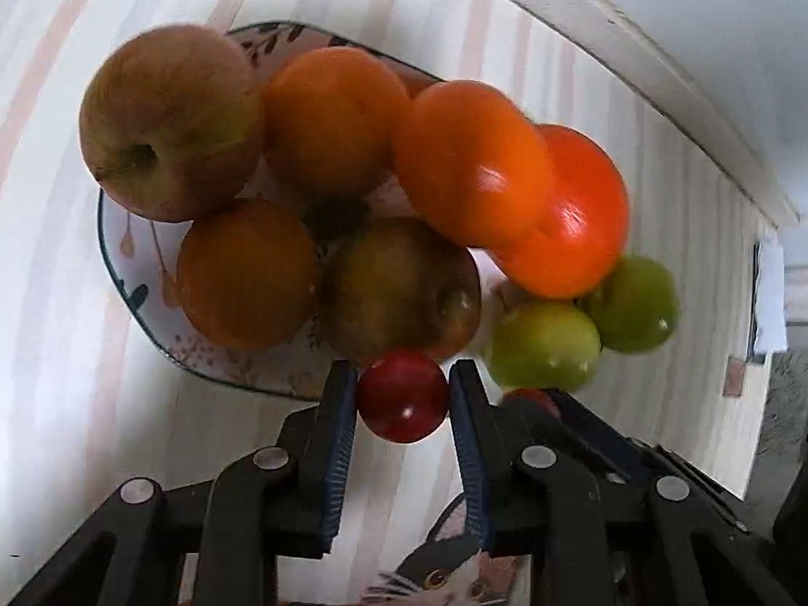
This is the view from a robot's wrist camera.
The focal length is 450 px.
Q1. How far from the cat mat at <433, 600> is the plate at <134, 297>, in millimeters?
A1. Roughly 244 millimeters.

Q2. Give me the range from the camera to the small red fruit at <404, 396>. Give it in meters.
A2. It's about 0.11 meters away.

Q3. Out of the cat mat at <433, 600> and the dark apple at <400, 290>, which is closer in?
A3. The dark apple is in front.

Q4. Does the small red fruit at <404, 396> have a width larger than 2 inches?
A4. no

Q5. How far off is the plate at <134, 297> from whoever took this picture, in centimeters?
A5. Approximately 14 centimeters.

